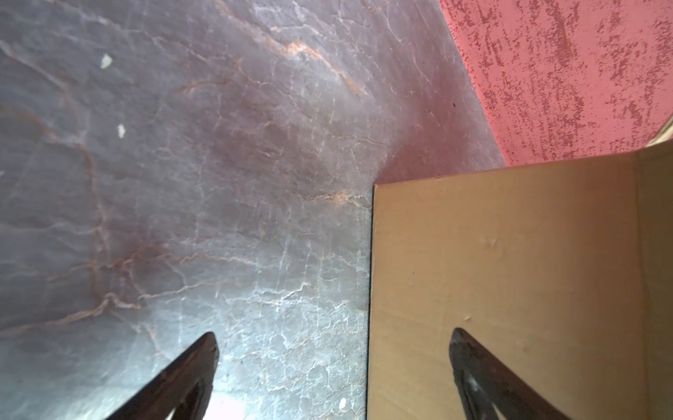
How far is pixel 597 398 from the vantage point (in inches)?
4.33

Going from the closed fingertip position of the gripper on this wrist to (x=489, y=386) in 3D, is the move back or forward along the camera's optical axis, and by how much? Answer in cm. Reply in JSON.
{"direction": "back", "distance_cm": 2.2}

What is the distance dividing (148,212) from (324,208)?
113 millimetres

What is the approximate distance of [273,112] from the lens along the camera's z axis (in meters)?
0.164

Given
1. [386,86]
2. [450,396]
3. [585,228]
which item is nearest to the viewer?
[585,228]

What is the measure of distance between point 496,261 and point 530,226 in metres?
0.027

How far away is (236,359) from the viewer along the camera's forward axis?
5.60 inches

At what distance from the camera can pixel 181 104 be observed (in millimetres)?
127

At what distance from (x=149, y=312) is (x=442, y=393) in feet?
0.594

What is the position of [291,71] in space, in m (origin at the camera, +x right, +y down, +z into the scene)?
(-0.032, -0.094, 0.175)

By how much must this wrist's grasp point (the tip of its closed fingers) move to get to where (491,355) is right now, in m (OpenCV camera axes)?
(0.053, -0.006, -0.016)

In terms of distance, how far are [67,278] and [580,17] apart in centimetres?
59.4

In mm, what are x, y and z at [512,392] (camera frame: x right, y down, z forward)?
(48, 46, 64)

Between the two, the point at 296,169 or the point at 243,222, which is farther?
the point at 296,169

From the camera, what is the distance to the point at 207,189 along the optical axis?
13.5cm

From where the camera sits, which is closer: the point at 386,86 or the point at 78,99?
the point at 78,99

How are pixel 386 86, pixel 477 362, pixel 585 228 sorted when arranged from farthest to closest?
pixel 386 86, pixel 585 228, pixel 477 362

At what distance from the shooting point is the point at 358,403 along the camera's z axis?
212 mm

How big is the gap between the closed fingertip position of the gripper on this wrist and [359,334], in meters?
0.136

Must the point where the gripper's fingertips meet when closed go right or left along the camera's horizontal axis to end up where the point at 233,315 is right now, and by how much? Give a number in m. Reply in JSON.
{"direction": "left", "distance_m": 0.059}

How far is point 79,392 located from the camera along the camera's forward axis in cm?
9.9

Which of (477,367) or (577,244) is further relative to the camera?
(577,244)

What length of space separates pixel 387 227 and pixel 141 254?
17.4 cm

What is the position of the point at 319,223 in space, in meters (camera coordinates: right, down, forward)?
(-0.012, 0.011, 0.188)

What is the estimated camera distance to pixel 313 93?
0.188m

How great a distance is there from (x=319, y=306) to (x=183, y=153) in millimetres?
135

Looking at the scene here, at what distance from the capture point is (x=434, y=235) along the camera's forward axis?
0.182 m
